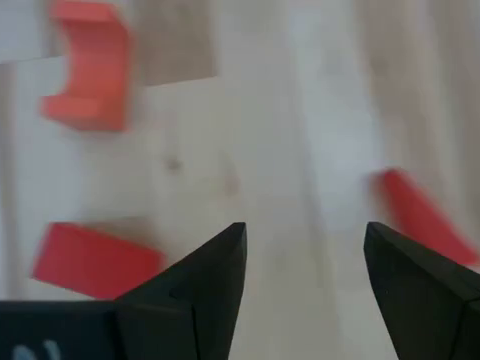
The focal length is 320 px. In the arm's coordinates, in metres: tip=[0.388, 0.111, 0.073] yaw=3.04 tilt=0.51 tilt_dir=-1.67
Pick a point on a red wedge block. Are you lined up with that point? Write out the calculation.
Red wedge block: at (425, 225)
Where the gripper would land: (296, 234)
Gap right in the image ≈ 0.067 m
Gap up in the image ≈ 0.005 m
Image right, in the arm's axes = (cos(yaw), sin(yaw)) = (cos(3.04), sin(3.04)) = (-0.995, 0.101)
Image up, in the arm's axes = (-sin(yaw), cos(yaw)) = (-0.101, -0.995)
Move = gap right × image right + gap up × image up = 0.067 × (-0.995, 0.101) + 0.005 × (-0.101, -0.995) = (-0.067, 0.002) m
New position = tip + move = (0.388, 0.111) + (-0.067, 0.002) = (0.321, 0.113) m
Length of the move = √((-0.067)² + 0.002²) = 0.067 m
Lined up (within 0.02 m)? 0.067 ≥ 0.02, so no
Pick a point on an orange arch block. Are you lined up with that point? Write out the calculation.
Orange arch block: at (87, 108)
Where the gripper would land: (296, 234)
Gap right in the image ≈ -0.104 m
Gap up in the image ≈ 0.061 m
Image right, in the arm's axes = (cos(yaw), sin(yaw)) = (cos(3.04), sin(3.04)) = (-0.995, 0.101)
Image up, in the arm's axes = (-sin(yaw), cos(yaw)) = (-0.101, -0.995)
Move = gap right × image right + gap up × image up = -0.104 × (-0.995, 0.101) + 0.061 × (-0.101, -0.995) = (0.097, -0.071) m
New position = tip + move = (0.388, 0.111) + (0.097, -0.071) = (0.485, 0.040) m
Length of the move = √(0.097² + (-0.071)²) = 0.120 m
Lined up (within 0.02 m)? 0.120 ≥ 0.02, so no
